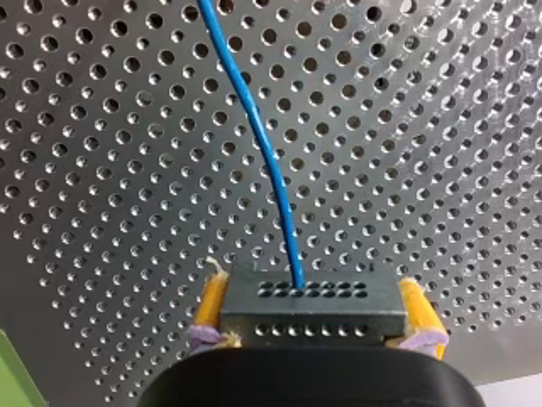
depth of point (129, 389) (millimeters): 416
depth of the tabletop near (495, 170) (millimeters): 328
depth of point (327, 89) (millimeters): 301
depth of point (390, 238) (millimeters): 354
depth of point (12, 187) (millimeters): 333
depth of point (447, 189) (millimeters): 339
